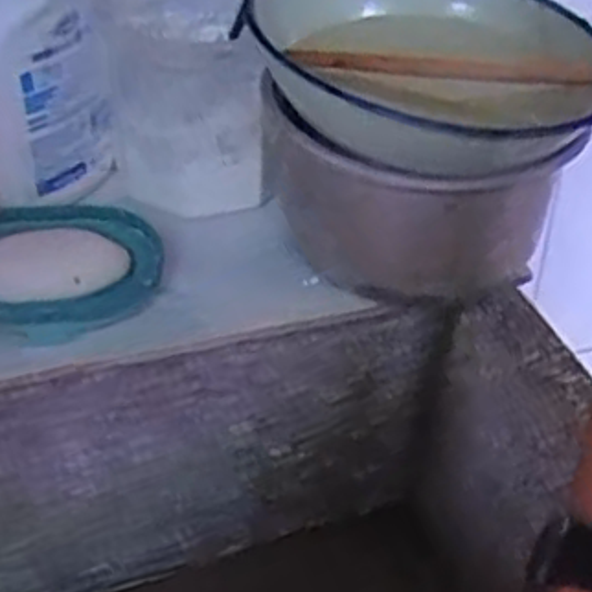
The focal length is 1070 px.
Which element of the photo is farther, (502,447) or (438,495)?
(438,495)

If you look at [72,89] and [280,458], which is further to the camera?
[280,458]

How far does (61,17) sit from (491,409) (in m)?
0.315

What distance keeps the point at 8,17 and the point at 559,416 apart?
0.345 m

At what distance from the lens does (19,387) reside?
56.8 cm

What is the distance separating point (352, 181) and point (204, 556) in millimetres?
295

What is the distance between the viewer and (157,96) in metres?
0.586

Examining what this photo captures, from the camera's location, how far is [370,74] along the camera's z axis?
55.8 cm

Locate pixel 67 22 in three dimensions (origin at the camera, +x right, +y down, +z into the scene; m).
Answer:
(-0.120, -0.144, 0.585)

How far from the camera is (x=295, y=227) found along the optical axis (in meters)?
0.602

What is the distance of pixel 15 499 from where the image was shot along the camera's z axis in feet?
2.028

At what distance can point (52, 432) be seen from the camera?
60.0 cm

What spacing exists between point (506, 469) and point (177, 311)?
8.12 inches

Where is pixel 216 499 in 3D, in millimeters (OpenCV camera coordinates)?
(-50, 128, 671)

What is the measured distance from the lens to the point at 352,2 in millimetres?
598

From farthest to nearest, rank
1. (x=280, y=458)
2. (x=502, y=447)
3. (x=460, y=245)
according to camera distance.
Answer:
(x=280, y=458)
(x=502, y=447)
(x=460, y=245)

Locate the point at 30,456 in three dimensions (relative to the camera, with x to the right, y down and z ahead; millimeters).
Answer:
(-148, 90, 605)

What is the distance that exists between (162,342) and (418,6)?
235 mm

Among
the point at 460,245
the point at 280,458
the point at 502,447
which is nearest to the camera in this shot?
the point at 460,245

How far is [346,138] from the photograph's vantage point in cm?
51.3

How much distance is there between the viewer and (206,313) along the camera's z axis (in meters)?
0.572

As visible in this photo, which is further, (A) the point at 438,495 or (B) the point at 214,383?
(A) the point at 438,495

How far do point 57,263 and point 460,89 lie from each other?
227 millimetres
